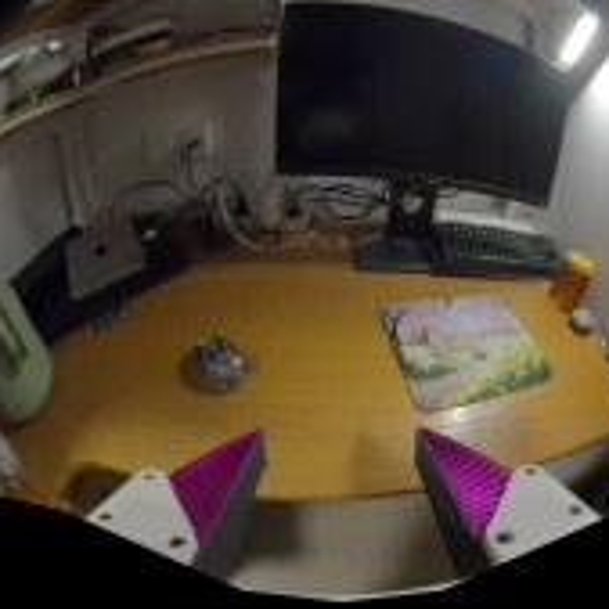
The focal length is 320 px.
Can you tell how far the point at [502, 394] is from the camera? Report lengths in millimeters. Digits only.
375
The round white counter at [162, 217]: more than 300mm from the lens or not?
No round white counter in view
Estimate the real-world distance between the point at [228, 336] and the printed mouse mat at [466, 351]. Report lengths in millimeters. Digits only.
369
Taking depth into account, what's the distance between the point at [434, 272] and the dark monitor at [419, 95]? Report lengths in millimeters. Digits only.
347
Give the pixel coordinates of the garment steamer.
Garment steamer not found
